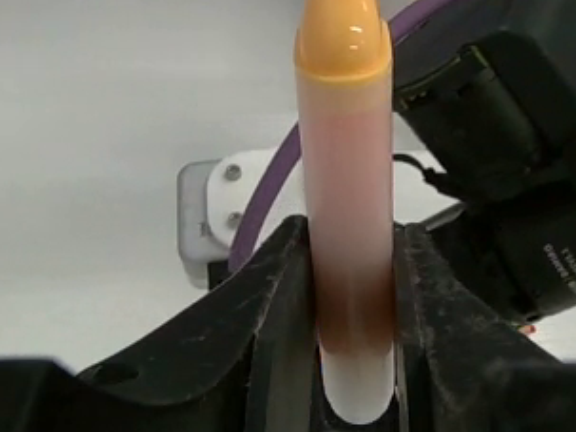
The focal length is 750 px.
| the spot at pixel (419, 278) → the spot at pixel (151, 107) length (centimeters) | 40.6 |
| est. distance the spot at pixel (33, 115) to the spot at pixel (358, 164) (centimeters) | 39.9 |
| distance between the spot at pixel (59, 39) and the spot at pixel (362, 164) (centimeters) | 43.6 |
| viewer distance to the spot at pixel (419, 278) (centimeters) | 10.8 |
